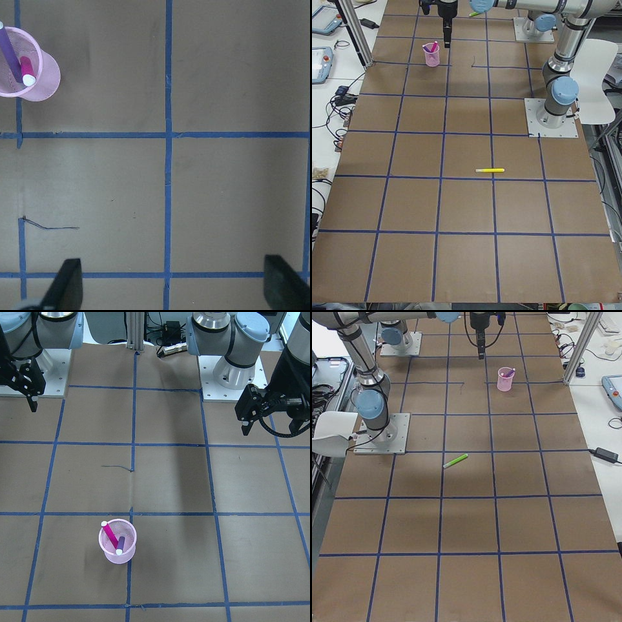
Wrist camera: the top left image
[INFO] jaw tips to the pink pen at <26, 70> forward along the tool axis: 269 mm
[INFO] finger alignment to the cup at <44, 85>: 161 mm left and 127 mm up
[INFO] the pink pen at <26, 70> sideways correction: 180 mm left
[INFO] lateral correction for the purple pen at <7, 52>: Left
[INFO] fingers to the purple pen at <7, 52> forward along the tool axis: 241 mm
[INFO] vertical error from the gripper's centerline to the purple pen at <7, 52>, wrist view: 163 mm up
